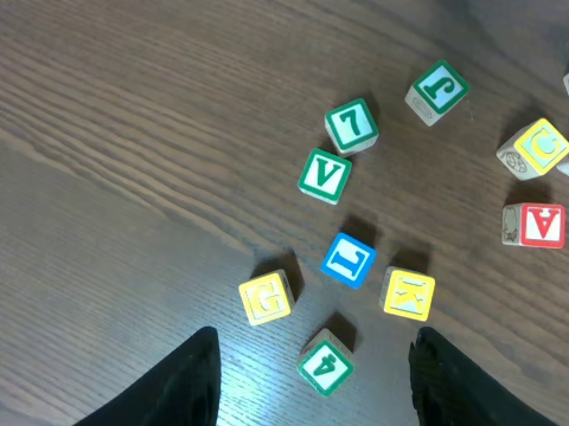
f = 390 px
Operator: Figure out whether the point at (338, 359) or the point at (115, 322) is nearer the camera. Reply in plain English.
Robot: The point at (338, 359) is in front.
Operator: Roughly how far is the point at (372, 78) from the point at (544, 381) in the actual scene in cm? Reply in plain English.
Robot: My estimate is 26.3 cm.
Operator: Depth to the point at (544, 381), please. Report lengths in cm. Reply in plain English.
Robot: That's 26.8 cm.
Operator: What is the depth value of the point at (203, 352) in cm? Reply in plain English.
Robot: Around 8.2 cm.
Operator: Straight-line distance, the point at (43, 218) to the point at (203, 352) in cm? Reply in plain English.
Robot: roughly 30.1 cm
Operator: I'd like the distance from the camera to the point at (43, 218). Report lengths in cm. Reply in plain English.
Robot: It's roughly 32.4 cm from the lens.
